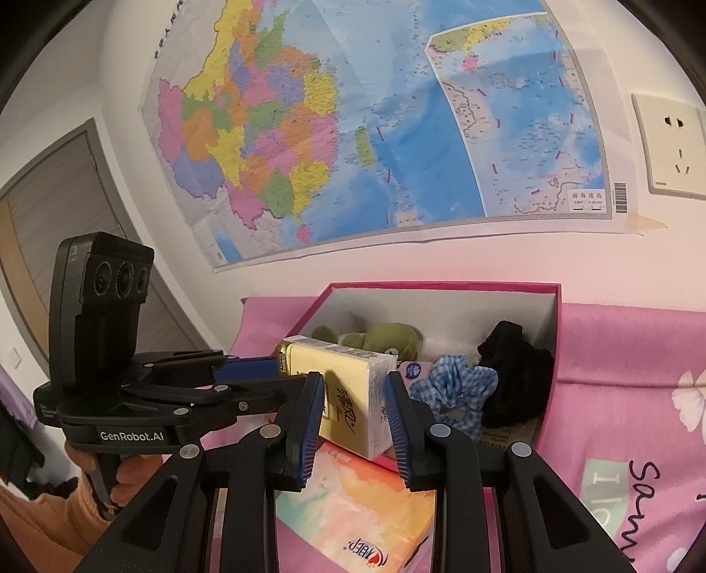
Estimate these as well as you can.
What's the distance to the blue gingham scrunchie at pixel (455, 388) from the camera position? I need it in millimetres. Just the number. 184
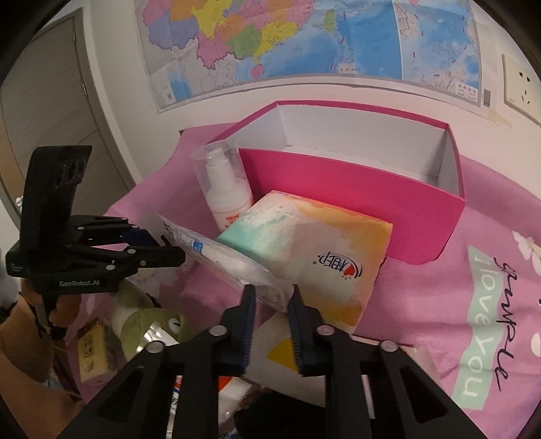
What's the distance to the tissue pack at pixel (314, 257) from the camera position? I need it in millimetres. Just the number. 135
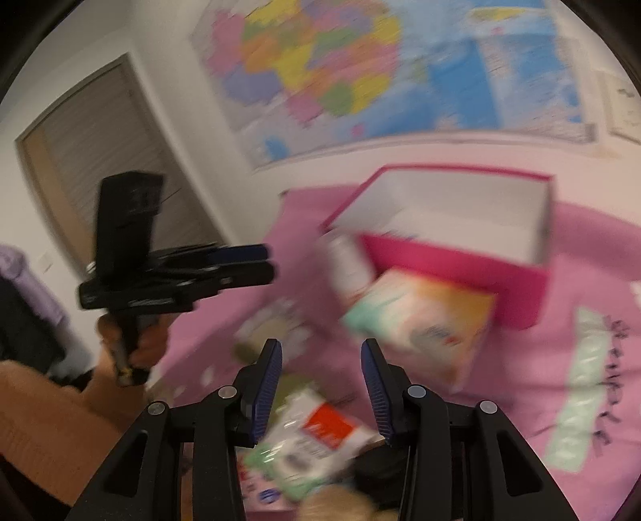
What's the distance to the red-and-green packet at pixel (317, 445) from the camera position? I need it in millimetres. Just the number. 172
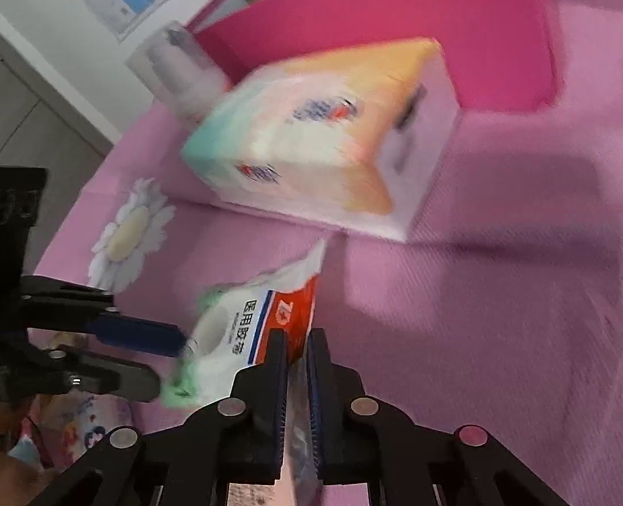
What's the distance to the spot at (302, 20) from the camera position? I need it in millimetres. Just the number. 159
